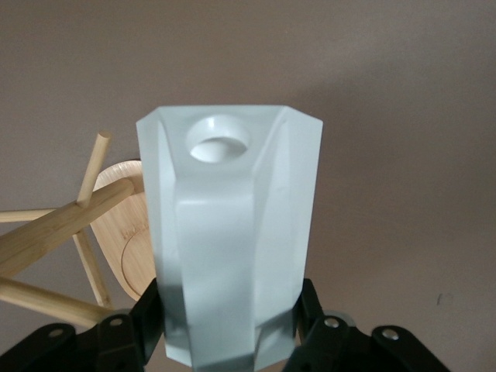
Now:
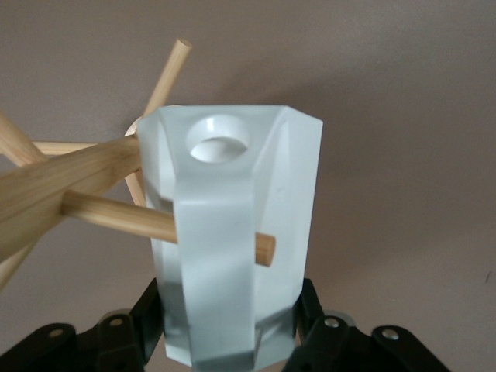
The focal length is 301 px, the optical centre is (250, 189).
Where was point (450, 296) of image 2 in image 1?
[405, 319]
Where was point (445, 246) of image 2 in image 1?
[394, 272]
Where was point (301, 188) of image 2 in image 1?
moved
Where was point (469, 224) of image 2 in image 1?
[414, 250]
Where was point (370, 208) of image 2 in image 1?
[318, 241]
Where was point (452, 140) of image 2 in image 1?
[388, 176]
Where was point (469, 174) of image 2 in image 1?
[407, 205]
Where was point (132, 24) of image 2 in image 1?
[91, 93]
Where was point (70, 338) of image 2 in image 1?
on the gripper
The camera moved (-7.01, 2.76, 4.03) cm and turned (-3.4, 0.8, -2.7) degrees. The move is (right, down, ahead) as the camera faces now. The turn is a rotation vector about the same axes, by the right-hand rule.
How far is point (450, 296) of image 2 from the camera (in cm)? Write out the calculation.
In image 1: (405, 319)
Lens distortion: small
Without the rotation = (405, 319) rotated by (3.4, -0.8, 2.7) degrees = (390, 304)
Parallax in x = 390 - 450 = -60 px
Pixels from centre = 390 - 250 = 140 px
Depth = (focal length * move right - pixels from centre * move ahead) / parallax = (301 * (-7.01) - 140 * 4.03) / (-60) = (-2110.01 - 564.2) / (-60) = -2674.21 / (-60) = 44.6 cm
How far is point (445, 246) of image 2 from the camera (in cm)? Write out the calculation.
In image 1: (394, 272)
Lens distortion: small
Without the rotation = (394, 272) rotated by (3.4, -0.8, 2.7) degrees = (383, 259)
Parallax in x = 383 - 445 = -62 px
Pixels from centre = 383 - 250 = 133 px
Depth = (focal length * move right - pixels from centre * move ahead) / parallax = (301 * (-7.01) - 133 * 4.03) / (-62) = (-2110.01 - 535.99) / (-62) = -2646 / (-62) = 42.7 cm
